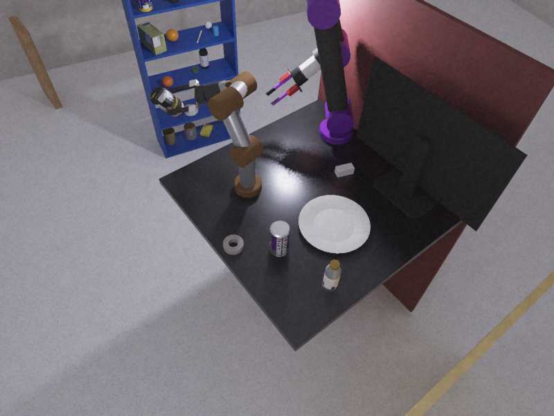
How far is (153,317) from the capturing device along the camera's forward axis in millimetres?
2177

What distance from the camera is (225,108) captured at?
1362 millimetres

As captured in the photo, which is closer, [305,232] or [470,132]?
[470,132]

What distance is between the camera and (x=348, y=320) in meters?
2.19

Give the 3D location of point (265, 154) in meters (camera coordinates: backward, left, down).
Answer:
(-1.756, 0.046, -0.212)

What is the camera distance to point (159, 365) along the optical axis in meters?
2.03

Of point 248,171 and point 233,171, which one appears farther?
point 233,171

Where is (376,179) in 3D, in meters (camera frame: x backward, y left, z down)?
(-1.679, -0.381, -0.110)

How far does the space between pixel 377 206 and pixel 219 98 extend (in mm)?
686

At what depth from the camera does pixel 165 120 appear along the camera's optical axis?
8.853 ft

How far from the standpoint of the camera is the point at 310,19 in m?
1.39

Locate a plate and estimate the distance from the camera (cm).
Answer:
[334, 224], 154.7 cm

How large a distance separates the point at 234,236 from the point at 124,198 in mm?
1390

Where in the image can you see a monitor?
[433,150]

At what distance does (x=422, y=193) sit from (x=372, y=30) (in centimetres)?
61.7

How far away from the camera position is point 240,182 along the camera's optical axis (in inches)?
62.99

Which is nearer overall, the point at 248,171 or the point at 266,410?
the point at 248,171

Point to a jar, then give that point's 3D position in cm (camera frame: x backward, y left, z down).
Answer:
[165, 100], at (-160.0, 40.6, -39.4)

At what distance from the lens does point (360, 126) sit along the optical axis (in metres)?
1.68

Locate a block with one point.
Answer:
[344, 170]

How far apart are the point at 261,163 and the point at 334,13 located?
61.0 cm
